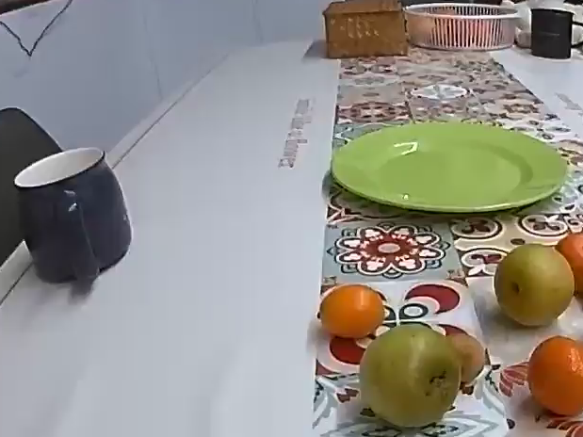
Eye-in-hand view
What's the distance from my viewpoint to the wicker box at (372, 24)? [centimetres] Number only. 103
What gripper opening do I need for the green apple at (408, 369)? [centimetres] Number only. 5
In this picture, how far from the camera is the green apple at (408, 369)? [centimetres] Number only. 26
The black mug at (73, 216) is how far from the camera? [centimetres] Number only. 38
